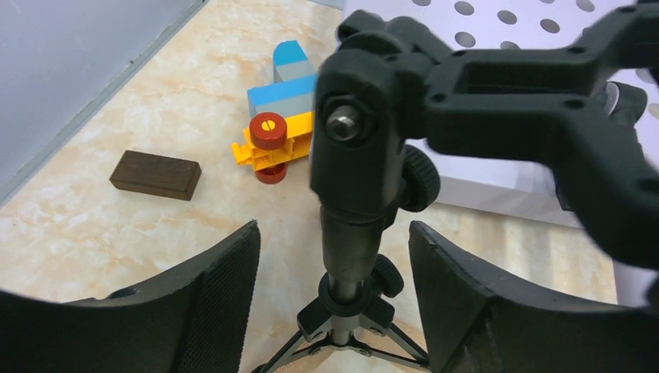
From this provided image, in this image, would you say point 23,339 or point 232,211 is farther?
point 232,211

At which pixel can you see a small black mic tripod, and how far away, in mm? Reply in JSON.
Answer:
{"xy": [353, 234], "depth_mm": 119}

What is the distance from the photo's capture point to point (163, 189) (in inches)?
10.11

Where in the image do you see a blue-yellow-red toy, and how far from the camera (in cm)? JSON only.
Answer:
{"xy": [280, 116], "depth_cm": 24.4}

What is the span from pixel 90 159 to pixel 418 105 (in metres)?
0.292

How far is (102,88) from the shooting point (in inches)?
14.64

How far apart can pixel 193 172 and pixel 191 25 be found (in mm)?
217

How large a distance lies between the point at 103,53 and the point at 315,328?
37.6 cm

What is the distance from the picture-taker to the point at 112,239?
243 mm

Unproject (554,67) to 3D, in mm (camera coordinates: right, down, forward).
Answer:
(57, -31, 86)

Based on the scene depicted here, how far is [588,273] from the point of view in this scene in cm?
27.5

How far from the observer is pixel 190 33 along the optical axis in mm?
375

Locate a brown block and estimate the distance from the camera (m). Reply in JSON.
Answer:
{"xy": [155, 175], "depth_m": 0.259}

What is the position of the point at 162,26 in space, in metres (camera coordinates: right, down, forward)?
(-0.220, -0.203, 0.423)

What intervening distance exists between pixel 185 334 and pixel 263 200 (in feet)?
0.670

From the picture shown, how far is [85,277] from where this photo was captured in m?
0.228

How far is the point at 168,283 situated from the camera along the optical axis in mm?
81

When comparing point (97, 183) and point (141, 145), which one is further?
point (141, 145)

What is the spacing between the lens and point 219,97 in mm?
328
